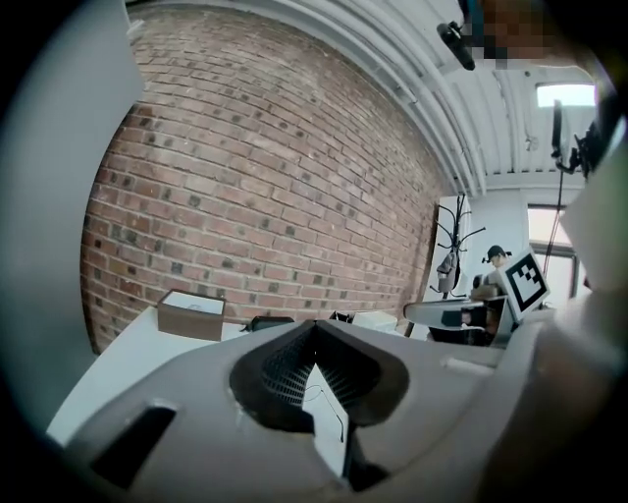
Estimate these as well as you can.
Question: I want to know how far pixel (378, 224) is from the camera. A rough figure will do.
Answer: Approximately 83cm.

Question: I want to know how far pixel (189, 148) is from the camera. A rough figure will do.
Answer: Approximately 37cm.

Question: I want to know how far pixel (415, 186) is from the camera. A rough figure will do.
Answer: Approximately 103cm.

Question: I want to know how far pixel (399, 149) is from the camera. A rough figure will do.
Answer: Approximately 91cm.

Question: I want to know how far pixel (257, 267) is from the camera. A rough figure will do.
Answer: Approximately 53cm.

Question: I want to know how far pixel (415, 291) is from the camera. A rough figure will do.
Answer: Approximately 119cm.

